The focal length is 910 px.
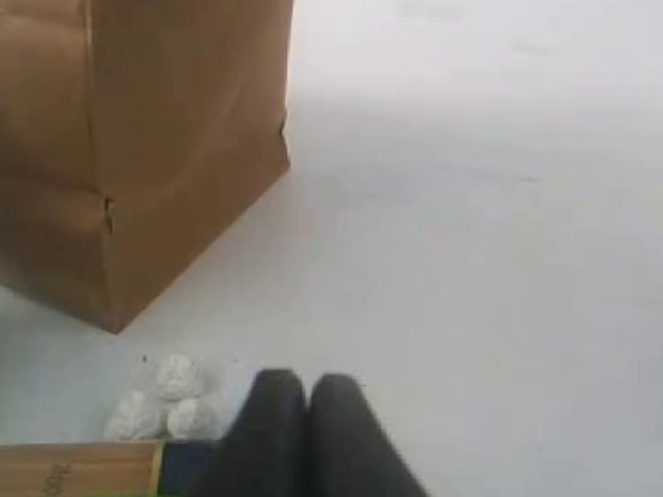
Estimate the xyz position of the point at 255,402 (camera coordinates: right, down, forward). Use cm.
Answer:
(-0.9, 1.8, 10.6)

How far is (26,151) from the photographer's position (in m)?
0.346

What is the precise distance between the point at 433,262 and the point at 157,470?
169 millimetres

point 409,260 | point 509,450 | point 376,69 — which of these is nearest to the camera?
point 509,450

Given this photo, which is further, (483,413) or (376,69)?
(376,69)

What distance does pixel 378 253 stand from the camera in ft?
1.382

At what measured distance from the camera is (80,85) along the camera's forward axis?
314 millimetres

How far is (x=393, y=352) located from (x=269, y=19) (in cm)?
16.4

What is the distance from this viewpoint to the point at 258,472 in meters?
0.090

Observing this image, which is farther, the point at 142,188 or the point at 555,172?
the point at 555,172

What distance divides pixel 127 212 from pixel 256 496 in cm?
28.3

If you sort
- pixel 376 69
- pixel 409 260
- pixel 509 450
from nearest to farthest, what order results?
pixel 509 450, pixel 409 260, pixel 376 69

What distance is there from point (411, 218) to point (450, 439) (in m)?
0.138

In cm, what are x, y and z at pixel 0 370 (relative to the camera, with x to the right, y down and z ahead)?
(-13.3, 4.9, 36.5)

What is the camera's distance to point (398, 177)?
18.57 inches

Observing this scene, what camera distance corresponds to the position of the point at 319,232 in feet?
1.424

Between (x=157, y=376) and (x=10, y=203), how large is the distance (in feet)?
0.314

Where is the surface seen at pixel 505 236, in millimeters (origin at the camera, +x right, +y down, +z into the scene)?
(82, -6, 428)

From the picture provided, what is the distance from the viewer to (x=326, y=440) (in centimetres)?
9.7

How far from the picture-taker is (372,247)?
1.390ft

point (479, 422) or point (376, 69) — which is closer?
point (479, 422)

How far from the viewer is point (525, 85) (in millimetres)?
548

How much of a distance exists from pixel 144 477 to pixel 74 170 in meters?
0.116
